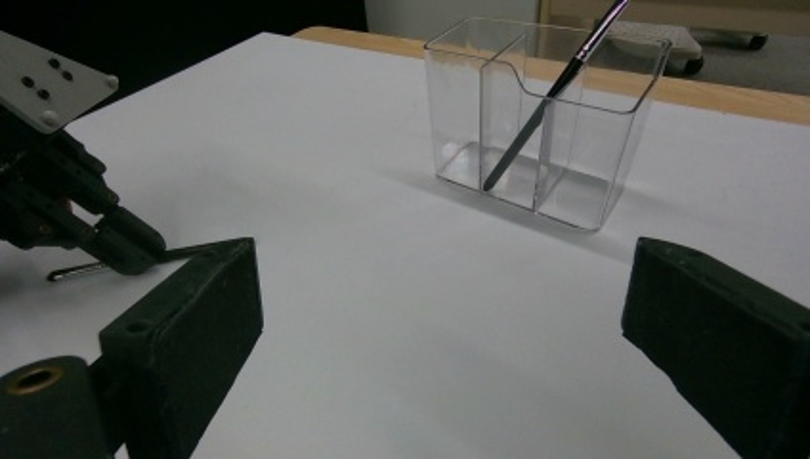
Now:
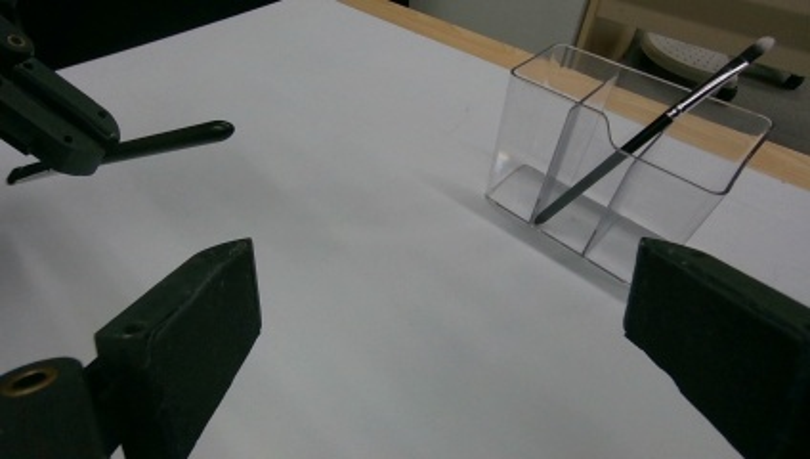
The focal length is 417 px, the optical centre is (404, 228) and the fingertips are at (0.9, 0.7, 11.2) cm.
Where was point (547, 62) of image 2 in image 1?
[459, 33]
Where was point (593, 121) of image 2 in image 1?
[504, 74]
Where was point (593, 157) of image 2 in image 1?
[516, 112]
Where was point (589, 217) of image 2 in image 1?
[530, 172]
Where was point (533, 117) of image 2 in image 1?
[454, 86]
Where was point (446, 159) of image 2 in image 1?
[396, 152]
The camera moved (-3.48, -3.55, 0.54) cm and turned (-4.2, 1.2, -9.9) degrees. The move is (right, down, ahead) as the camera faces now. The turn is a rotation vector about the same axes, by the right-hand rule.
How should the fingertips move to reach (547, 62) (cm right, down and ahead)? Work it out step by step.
Match in image 1: (459, 33)
Lens distortion: small
With the camera's turn undone = (459, 33) rotated by (4.2, -1.2, 9.9) degrees = (489, 8)
Parallax in x = 489 - 547 = -58 px
Pixels from centre = 489 - 404 = 85 px
Depth = (focal length * move right - pixels from centre * move ahead) / parallax = (417 * (-3.48) - 85 * 0.54) / (-58) = (-1451.16 - 45.9) / (-58) = -1497.06 / (-58) = 25.8 cm
Right of the camera = (x - centre x) * depth / focal length = (547 - 404) * 25.8 / 417 = 8.8 cm
Down from the camera = (y - centre y) * depth / focal length = (62 - 228) * 25.8 / 417 = -10.3 cm
From the fingertips = (right, down, depth) - fingertips = (8.8, -10.3, 25.8) - (0.9, 0.7, 11.2) = (7.9, -11.0, 14.6) cm
Between the fingers? no
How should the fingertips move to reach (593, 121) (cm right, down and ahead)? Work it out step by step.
Match in image 1: (504, 74)
Lens distortion: small
With the camera's turn undone = (504, 74) rotated by (4.2, -1.2, 9.9) degrees = (526, 59)
Parallax in x = 526 - 593 = -67 px
Pixels from centre = 526 - 404 = 122 px
Depth = (focal length * move right - pixels from centre * move ahead) / parallax = (417 * (-3.48) - 122 * 0.54) / (-67) = (-1451.16 - 65.88) / (-67) = -1517.04 / (-67) = 22.6 cm
Right of the camera = (x - centre x) * depth / focal length = (593 - 404) * 22.6 / 417 = 10.2 cm
Down from the camera = (y - centre y) * depth / focal length = (121 - 228) * 22.6 / 417 = -5.8 cm
From the fingertips = (right, down, depth) - fingertips = (10.2, -5.8, 22.6) - (0.9, 0.7, 11.2) = (9.3, -6.5, 11.4) cm
Between the fingers? no
